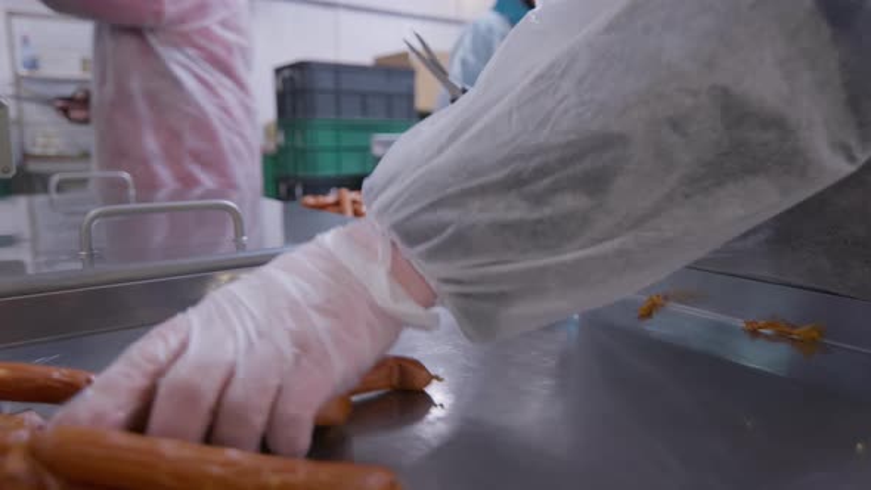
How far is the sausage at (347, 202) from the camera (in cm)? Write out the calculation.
Endpoints: (343, 188), (348, 216)
Real size ≈ 9.4 cm
Size in the image = √((348 - 343)² + (216 - 188)²) = 28 px
Focal length ≈ 590 px
Depth = focal length × real size / size in the image = 590 × 9.4 / 28 = 198.1 cm
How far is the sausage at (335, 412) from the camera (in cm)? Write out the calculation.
Endpoints: (319, 411), (351, 411)
Real size ≈ 2.6 cm
Size in the image = 351 - 319 = 32 px
Depth = focal length × real size / size in the image = 590 × 2.6 / 32 = 47.9 cm
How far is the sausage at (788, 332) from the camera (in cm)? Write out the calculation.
Endpoints: (743, 326), (823, 334)
Real size ≈ 9.3 cm
Size in the image = √((823 - 743)² + (334 - 326)²) = 80 px
Depth = focal length × real size / size in the image = 590 × 9.3 / 80 = 68.6 cm
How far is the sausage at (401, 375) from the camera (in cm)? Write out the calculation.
Endpoints: (358, 385), (441, 379)
Real size ≈ 7.8 cm
Size in the image = √((441 - 358)² + (385 - 379)²) = 83 px
Depth = focal length × real size / size in the image = 590 × 7.8 / 83 = 55.4 cm
